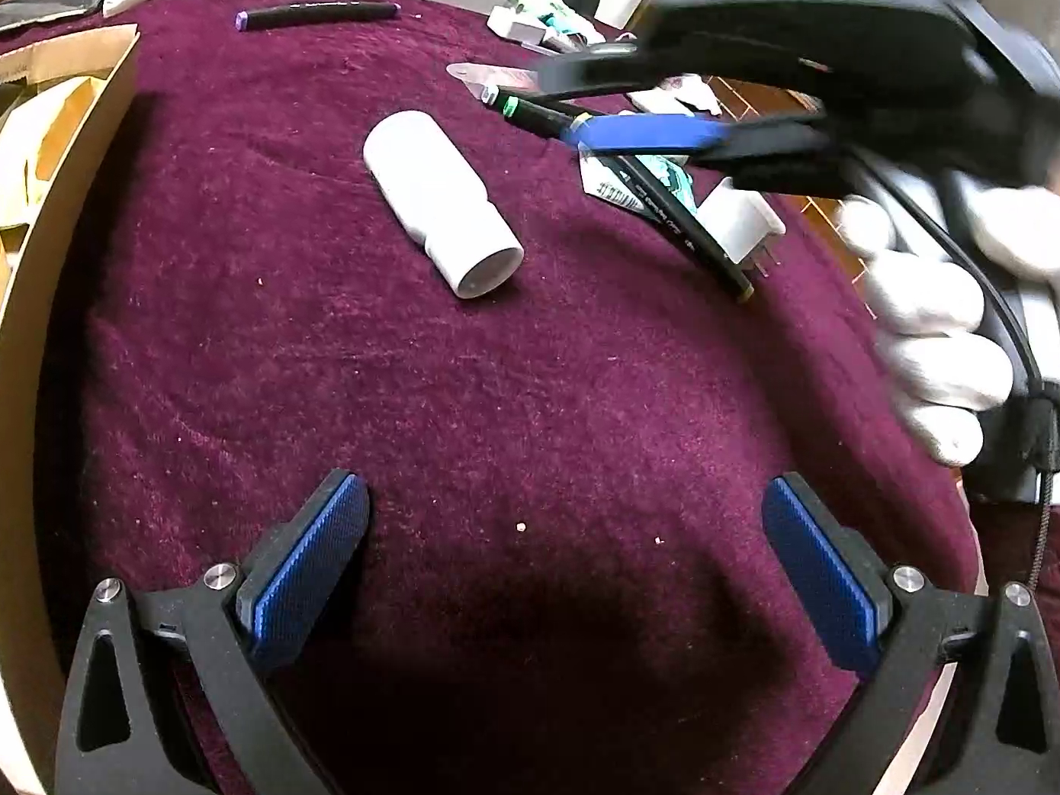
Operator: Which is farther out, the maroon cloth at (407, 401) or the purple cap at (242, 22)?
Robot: the purple cap
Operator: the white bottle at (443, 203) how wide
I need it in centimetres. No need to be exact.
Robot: 3 cm
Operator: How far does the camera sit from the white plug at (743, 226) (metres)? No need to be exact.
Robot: 0.27 m
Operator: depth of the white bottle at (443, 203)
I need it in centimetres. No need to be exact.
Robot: 15 cm
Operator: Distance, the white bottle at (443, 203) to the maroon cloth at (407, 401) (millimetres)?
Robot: 70 mm
